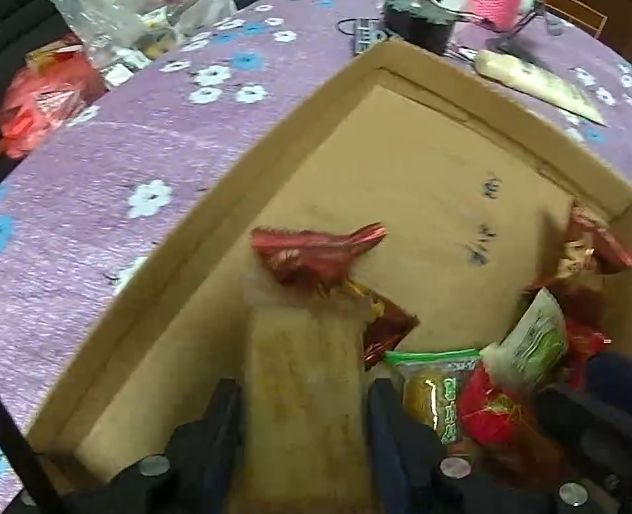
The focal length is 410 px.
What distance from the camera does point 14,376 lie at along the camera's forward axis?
13.6 centimetres

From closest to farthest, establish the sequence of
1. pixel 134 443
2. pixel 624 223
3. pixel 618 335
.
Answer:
1. pixel 134 443
2. pixel 618 335
3. pixel 624 223

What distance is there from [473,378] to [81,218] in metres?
0.20

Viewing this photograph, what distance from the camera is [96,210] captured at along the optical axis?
18.6 centimetres

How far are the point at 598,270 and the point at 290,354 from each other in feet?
0.53

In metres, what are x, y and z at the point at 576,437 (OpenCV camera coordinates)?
(0.074, 0.049, 0.088)

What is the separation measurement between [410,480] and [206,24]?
3.014 ft

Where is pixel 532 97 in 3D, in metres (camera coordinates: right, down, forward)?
(0.190, -0.144, 0.301)

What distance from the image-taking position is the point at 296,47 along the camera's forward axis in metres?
0.28

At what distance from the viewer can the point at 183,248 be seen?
0.15 meters

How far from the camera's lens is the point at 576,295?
0.17 m

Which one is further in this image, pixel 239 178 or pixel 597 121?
pixel 597 121

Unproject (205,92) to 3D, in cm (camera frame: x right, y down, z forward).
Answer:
(-7.1, -10.9, 24.3)

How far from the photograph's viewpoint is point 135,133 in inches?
8.59

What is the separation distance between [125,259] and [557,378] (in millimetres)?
205

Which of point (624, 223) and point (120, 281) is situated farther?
point (624, 223)

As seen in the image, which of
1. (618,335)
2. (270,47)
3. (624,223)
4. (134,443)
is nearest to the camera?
(134,443)

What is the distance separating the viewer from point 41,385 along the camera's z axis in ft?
0.45

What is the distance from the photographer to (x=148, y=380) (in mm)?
148

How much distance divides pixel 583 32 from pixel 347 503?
2.089 feet

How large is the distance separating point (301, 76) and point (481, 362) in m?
0.22

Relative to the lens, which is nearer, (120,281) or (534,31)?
(120,281)

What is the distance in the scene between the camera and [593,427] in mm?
83
